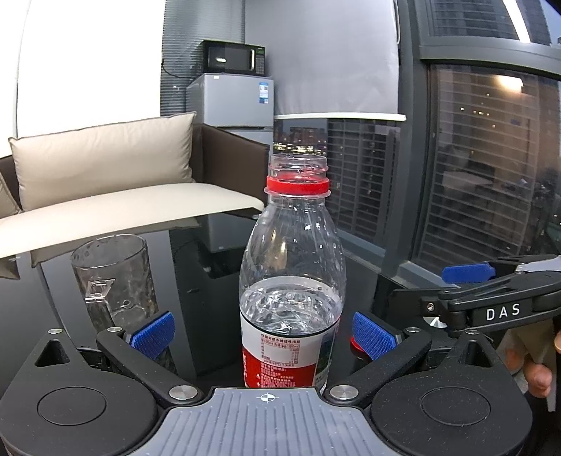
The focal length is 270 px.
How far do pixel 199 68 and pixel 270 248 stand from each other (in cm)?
193.0

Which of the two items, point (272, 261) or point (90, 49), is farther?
point (90, 49)

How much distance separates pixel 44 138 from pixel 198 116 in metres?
0.976

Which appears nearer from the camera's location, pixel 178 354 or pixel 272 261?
pixel 272 261

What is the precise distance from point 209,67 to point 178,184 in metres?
0.901

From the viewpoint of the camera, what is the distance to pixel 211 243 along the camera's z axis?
517 mm

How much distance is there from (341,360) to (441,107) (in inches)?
49.53

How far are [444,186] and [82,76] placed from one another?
202.0 centimetres

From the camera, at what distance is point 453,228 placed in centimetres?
110.7

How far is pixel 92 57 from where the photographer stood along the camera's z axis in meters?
1.095

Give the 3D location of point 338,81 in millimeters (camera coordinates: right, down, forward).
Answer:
(313, -776, 1292)

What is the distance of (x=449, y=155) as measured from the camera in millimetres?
1063

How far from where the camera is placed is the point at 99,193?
1.102 m

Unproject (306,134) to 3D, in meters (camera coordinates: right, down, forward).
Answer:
(0.166, -0.583, 1.651)

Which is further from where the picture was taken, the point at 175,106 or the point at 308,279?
the point at 175,106

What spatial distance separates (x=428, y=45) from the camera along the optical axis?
924mm

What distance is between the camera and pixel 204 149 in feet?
4.874

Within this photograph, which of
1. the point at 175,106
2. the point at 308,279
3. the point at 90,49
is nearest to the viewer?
the point at 308,279

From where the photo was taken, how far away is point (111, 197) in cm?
100.0

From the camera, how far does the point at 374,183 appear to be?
1.349 meters

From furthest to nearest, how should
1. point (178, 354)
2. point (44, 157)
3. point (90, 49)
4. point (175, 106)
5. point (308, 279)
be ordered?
point (175, 106) → point (90, 49) → point (44, 157) → point (178, 354) → point (308, 279)

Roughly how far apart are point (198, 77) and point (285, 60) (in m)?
0.584

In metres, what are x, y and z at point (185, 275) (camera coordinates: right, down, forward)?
(-0.144, 0.071, 0.399)
